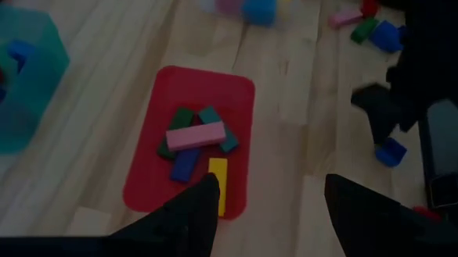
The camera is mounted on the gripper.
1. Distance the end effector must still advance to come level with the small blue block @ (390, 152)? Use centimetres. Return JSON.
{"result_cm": 25.6}
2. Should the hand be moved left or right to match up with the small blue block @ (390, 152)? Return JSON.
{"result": "right"}
